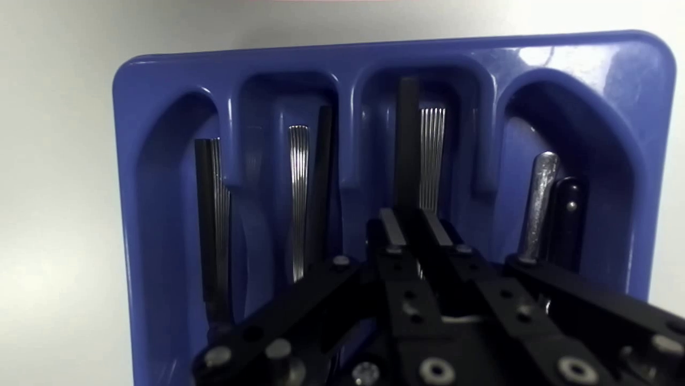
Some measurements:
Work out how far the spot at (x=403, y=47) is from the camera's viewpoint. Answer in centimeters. In this image, the depth of the spot at (x=403, y=47) is roughly 18.7 cm.
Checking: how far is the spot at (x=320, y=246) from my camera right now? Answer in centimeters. The depth of the spot at (x=320, y=246) is 24.7 cm.
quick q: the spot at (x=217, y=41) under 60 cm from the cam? yes
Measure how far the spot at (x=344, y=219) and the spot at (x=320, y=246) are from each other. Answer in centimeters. A string stretched from the spot at (x=344, y=219) to the spot at (x=320, y=246) would measure 2.8 cm.
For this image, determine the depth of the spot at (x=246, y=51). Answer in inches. The spot at (x=246, y=51) has a depth from the camera of 8.1 in.
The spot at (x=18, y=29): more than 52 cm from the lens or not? no
